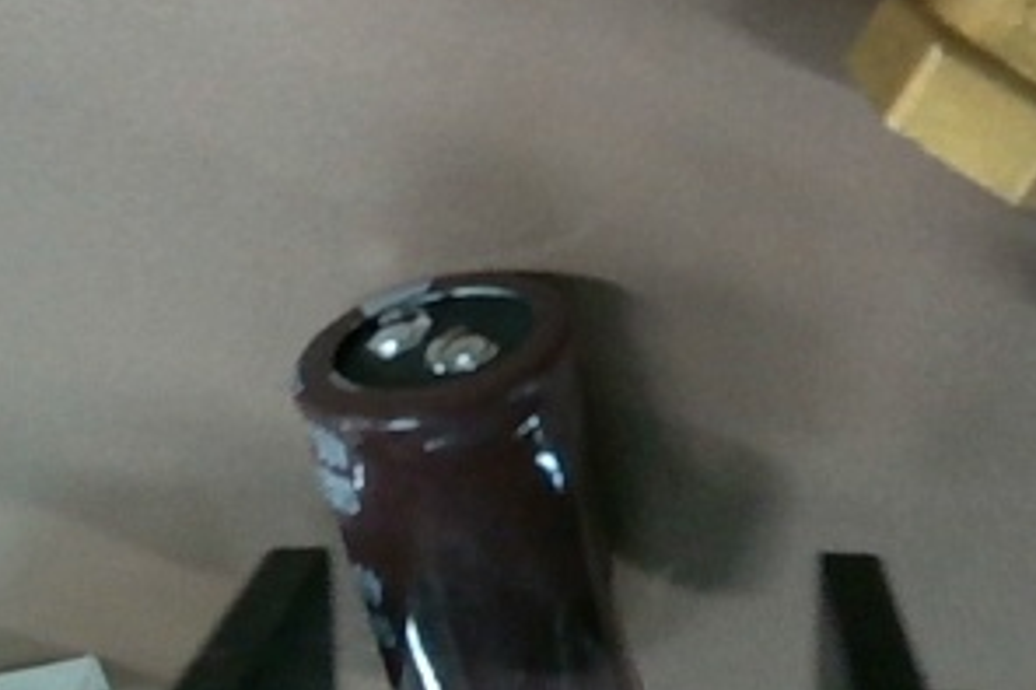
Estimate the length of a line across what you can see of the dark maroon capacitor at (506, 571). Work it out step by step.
Physical size ≈ 2.5 cm
Edge pixels: (364, 600), (605, 552)
Size in the image = √((605 − 364)² + (600 − 552)²) = 246 px
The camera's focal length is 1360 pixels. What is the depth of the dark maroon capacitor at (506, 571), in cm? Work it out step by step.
Depth = focal length × physical size / size in the image = 1360 × 2.5 / 246 = 13.8 cm
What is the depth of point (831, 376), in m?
0.159
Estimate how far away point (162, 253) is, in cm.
15.6
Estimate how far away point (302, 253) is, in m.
0.156
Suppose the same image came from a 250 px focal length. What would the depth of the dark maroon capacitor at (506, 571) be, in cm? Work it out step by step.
Depth = focal length × physical size / size in the image = 250 × 2.5 / 246 = 2.5 cm
